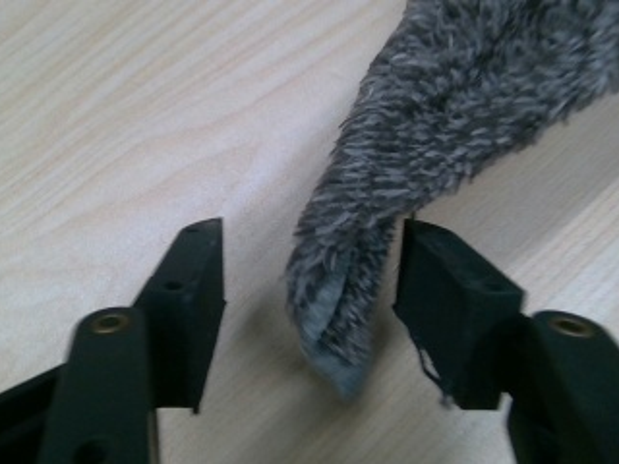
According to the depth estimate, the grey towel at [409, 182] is 91 mm from the camera.
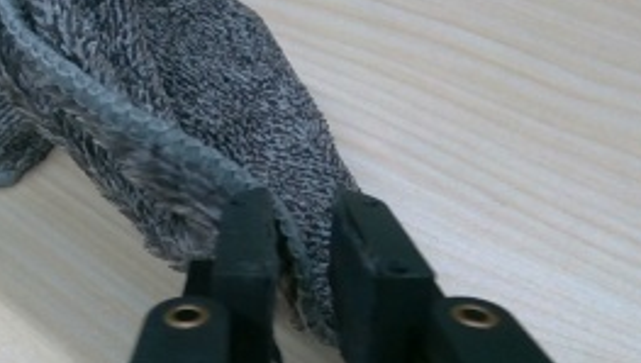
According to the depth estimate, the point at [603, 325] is 161 mm from the camera.
